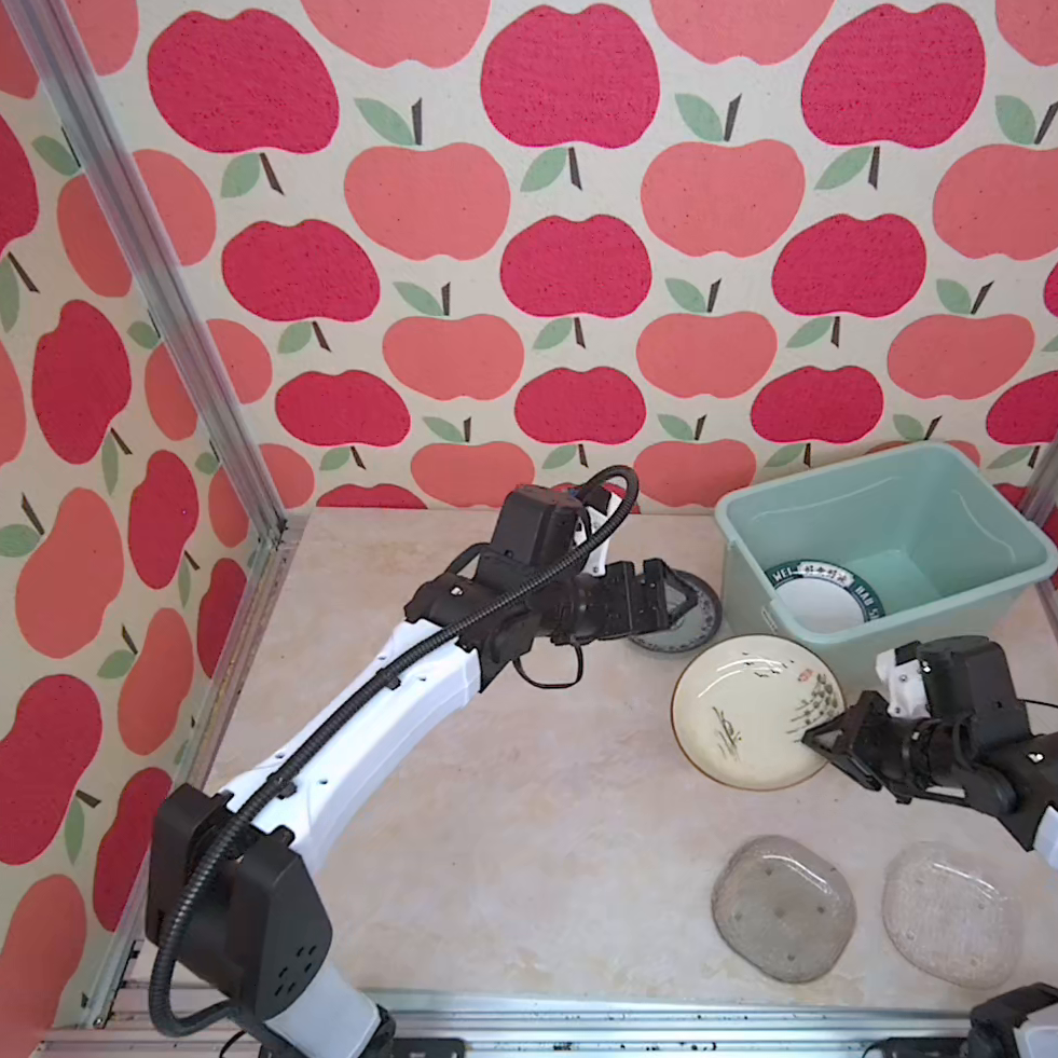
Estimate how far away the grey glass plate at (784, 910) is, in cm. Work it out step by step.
Edges: (737, 957), (830, 863)
Actual size ≈ 14.6 cm
Size in the image = √((830 − 737)² + (957 − 863)²) = 132 px
Focal length ≈ 790 px
Depth = focal length × actual size ÷ size in the image = 790 × 14.6 ÷ 132 = 87.4 cm
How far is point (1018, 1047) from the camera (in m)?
0.645
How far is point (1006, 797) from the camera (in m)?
0.568
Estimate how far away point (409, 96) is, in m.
0.837
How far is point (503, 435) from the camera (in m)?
1.154
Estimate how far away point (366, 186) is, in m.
0.893
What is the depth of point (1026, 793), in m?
0.558
